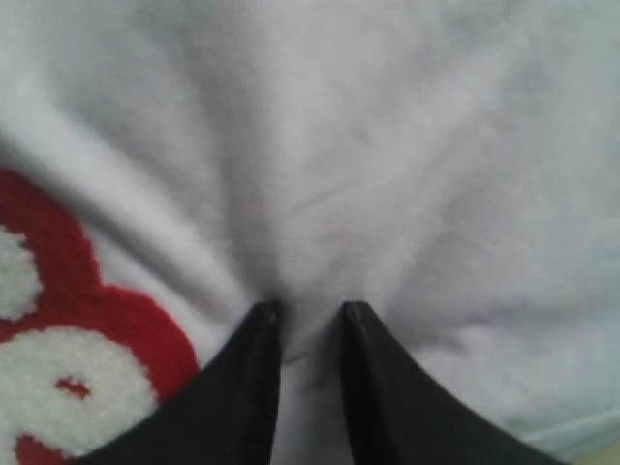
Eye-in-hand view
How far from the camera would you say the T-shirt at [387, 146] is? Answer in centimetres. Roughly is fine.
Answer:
That's 11 cm.
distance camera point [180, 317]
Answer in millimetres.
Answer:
Around 117 mm.
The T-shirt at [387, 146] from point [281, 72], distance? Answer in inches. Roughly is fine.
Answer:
They're about 1 in apart.
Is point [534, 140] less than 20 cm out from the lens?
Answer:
yes
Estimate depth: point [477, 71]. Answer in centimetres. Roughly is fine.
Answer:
About 11 cm.
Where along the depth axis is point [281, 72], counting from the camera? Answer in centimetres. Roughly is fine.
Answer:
10 cm or so.
